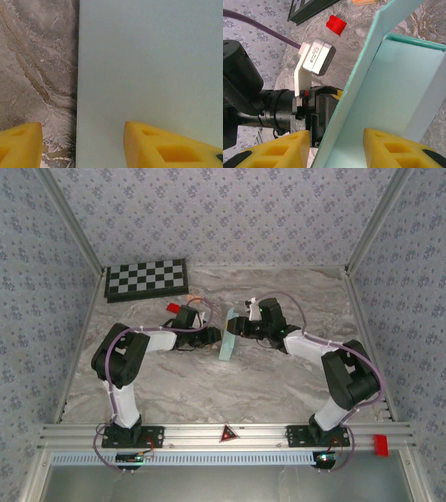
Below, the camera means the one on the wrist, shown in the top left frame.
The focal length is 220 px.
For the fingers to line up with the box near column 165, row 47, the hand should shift 3.0 cm right.
